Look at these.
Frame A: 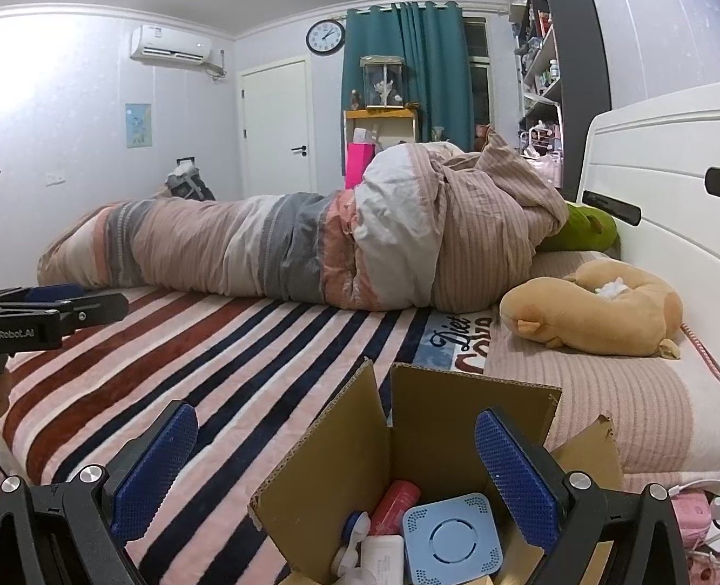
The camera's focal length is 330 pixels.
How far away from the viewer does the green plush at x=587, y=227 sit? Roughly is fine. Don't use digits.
Sixty-eight centimetres
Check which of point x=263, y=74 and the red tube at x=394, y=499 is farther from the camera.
Point x=263, y=74
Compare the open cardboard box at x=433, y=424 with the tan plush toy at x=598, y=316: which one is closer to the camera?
The open cardboard box
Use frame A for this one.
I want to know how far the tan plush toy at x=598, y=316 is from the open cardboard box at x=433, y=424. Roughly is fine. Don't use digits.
Thirty-three centimetres
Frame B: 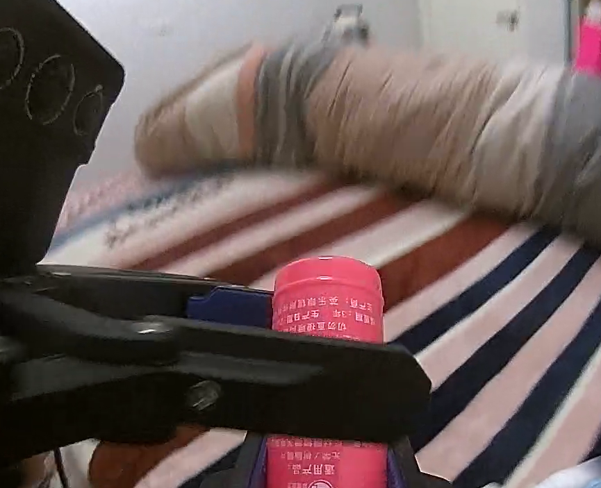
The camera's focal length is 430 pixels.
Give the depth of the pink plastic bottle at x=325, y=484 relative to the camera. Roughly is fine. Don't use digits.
Eight centimetres
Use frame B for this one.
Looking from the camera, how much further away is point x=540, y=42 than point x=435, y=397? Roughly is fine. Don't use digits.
Two hundred ten centimetres
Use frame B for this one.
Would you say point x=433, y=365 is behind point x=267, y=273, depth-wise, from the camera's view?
No
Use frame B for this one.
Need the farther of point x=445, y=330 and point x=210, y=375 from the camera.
Point x=445, y=330
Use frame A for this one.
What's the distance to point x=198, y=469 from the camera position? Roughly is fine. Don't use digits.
Thirty-two centimetres
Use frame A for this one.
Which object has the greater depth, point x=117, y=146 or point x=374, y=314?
Point x=117, y=146
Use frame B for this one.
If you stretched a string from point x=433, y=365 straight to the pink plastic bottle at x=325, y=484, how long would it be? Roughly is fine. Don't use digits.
Thirty centimetres
